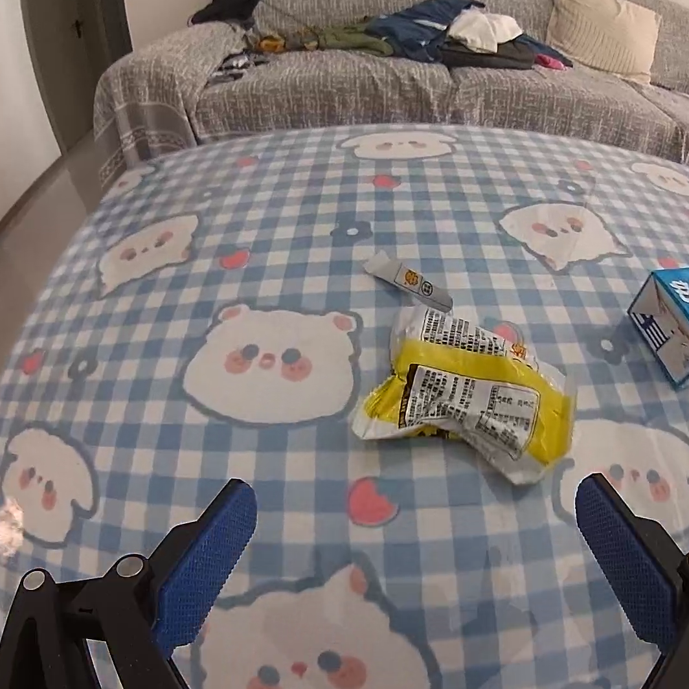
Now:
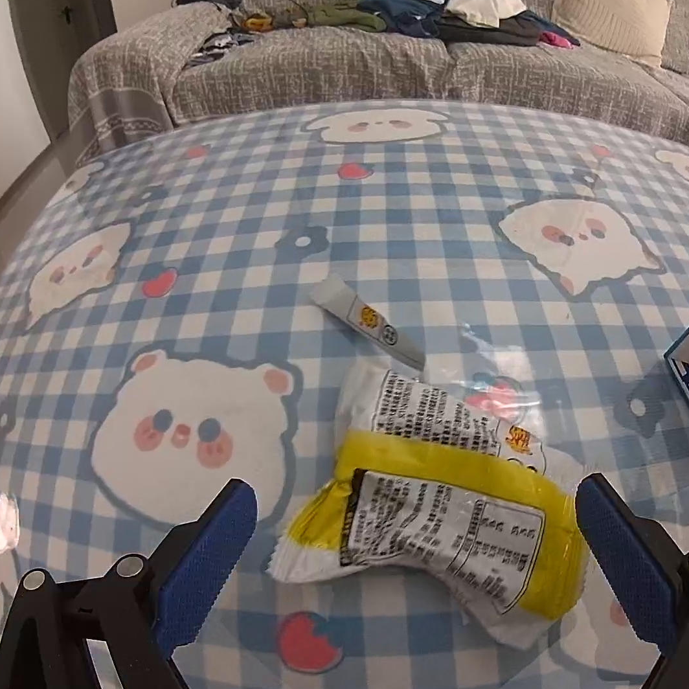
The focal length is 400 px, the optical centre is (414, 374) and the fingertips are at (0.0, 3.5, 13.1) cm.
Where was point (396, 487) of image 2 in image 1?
[438, 378]
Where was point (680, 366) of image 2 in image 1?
[639, 317]
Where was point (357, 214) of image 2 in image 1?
[391, 212]
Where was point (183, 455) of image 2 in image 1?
[270, 374]
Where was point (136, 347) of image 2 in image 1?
[221, 303]
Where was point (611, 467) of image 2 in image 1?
[588, 381]
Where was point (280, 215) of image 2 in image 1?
[331, 213]
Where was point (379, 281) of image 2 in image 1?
[413, 259]
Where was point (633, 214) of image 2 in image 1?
[607, 214]
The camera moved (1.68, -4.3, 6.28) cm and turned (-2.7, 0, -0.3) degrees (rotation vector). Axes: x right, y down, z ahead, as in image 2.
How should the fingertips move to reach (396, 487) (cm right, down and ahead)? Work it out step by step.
Match in image 1: (438, 378)
Lens distortion: small
Corrected for the turn = (438, 378) rotated by (2.7, 0, 0.3) degrees = (438, 359)
Shift in y = 359 - 487 = -128 px
Pixels from centre = 359 - 374 = -15 px
Depth = (focal length · move down - pixels from centre · move ahead) / shift = (400 · (-4.3) - (-15) · 6.28) / (-128) = (-1720 - (-94.2)) / (-128) = -1625.8 / (-128) = 12.7 cm
Right of the camera = (x - centre x) · depth / focal length = (396 - 414) · 12.7 / 400 = -0.6 cm
Down from the camera = (y - centre y) · depth / focal length = (487 - 374) · 12.7 / 400 = 3.6 cm
Offset = (right, down, depth) - fingertips = (-0.6, 3.6, 12.7) - (0.0, 3.5, 13.1) = (-0.6, 0.1, -0.4) cm
If I closed now, would that point be between the fingertips? yes
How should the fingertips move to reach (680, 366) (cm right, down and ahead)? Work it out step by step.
Match in image 1: (639, 317)
Lens distortion: too large to triangulate
Estimated depth ≈ 16.2 cm
Right of the camera ≈ 12.9 cm
Down from the camera ≈ -0.4 cm
Offset = (right, down, depth) - fingertips = (12.9, -0.4, 16.2) - (0.0, 3.5, 13.1) = (12.9, -3.9, 3.1) cm
If I closed now, would that point be between the fingertips? no
